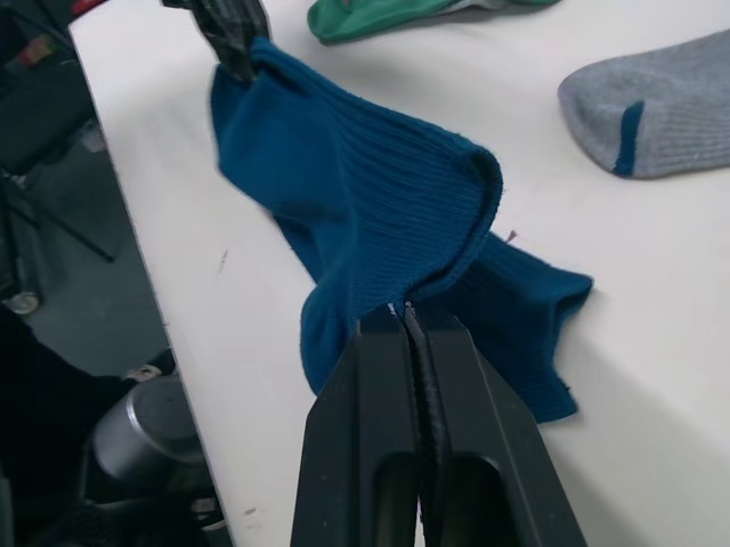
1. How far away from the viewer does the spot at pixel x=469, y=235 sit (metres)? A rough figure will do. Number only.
0.10
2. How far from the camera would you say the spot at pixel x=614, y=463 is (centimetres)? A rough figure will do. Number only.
14
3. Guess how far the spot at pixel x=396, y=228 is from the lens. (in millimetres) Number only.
106
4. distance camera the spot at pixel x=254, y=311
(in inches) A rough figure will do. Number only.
9
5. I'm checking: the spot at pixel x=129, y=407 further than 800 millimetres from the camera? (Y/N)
N
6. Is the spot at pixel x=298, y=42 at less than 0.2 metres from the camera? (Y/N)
N
